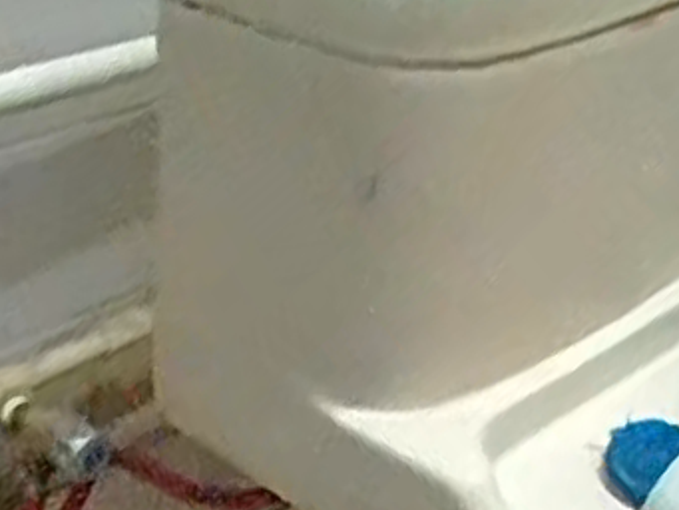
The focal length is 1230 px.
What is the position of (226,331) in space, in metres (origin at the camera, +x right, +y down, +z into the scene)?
(-0.061, 0.041, 0.652)

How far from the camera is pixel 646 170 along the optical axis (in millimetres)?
822

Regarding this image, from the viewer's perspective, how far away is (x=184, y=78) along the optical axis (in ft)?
1.990

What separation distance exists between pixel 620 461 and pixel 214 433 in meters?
0.228

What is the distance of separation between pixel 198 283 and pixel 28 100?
5.18 inches

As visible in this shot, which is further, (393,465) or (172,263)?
(172,263)

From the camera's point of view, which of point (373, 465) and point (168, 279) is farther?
point (168, 279)

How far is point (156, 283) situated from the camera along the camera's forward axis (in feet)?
2.240

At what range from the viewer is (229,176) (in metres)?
0.602

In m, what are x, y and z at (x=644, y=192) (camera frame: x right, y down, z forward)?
(0.202, -0.041, 0.834)

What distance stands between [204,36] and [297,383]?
17.8 cm

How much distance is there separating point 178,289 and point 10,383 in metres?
0.201

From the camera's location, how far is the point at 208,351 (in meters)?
0.670

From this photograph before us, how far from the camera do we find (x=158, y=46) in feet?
2.000

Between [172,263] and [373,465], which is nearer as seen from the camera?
[373,465]

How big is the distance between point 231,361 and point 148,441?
0.148 meters

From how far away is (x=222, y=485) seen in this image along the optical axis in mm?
725

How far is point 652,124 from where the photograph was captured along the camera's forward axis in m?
0.800

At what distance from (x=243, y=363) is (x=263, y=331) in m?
0.033

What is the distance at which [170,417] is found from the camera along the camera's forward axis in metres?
0.713

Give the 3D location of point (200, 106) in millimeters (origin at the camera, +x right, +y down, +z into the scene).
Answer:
(-69, -73, 604)
